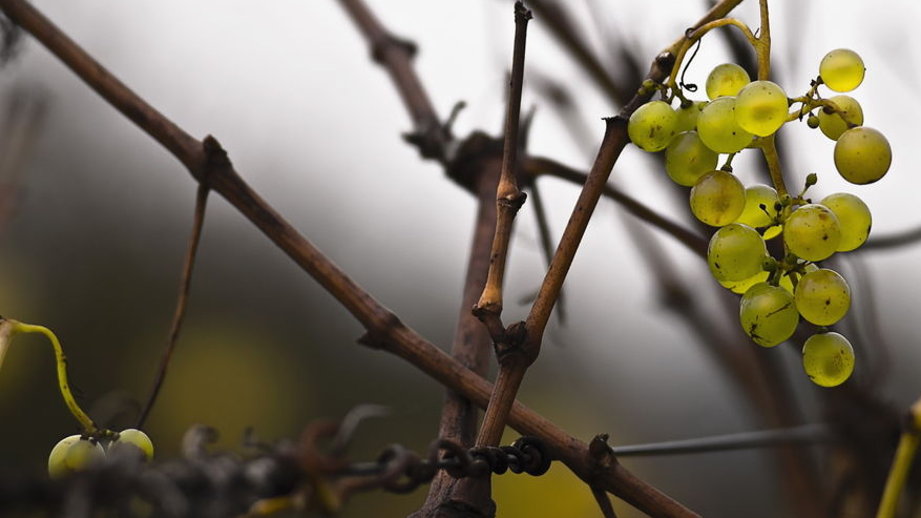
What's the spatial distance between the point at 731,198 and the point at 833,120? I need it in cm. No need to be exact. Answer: 3
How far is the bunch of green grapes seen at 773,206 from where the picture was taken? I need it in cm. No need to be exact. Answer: 34
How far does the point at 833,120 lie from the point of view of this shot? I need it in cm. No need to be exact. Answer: 34
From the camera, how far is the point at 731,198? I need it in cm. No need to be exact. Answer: 34
